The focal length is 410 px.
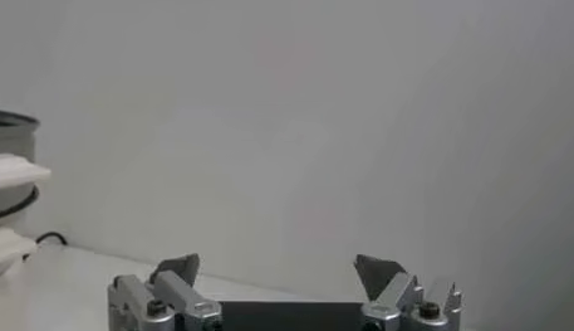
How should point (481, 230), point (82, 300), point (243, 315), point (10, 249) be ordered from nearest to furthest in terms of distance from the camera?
point (243, 315)
point (10, 249)
point (82, 300)
point (481, 230)

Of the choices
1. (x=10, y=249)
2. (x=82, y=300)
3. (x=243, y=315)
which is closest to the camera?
(x=243, y=315)

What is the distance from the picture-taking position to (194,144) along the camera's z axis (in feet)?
1.99

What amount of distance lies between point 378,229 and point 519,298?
7.84 inches

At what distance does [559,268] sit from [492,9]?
1.107 ft

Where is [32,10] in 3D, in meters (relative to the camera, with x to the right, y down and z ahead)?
(-0.409, -0.248, 0.629)

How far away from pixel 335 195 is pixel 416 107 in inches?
6.19

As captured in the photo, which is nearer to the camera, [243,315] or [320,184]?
[243,315]

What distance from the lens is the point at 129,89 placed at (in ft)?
2.02

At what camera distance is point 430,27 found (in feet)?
1.76

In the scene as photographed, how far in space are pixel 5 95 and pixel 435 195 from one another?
0.69m

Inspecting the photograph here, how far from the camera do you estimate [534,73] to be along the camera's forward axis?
0.52 meters

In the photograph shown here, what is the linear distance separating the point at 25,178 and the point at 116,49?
0.38 meters

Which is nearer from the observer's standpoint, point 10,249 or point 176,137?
point 10,249

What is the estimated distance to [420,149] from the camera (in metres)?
0.55

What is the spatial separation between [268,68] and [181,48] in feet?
0.45

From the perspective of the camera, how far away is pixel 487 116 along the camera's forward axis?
1.761ft

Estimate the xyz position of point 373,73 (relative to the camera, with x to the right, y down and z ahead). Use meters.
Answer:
(0.114, -0.121, 0.552)

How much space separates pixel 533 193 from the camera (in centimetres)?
53.9

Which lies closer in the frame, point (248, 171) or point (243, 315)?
point (243, 315)

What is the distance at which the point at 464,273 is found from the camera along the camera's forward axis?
56.3 cm

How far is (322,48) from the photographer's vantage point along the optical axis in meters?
0.56

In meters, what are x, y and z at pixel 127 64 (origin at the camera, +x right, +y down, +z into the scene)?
(-0.245, -0.154, 0.613)
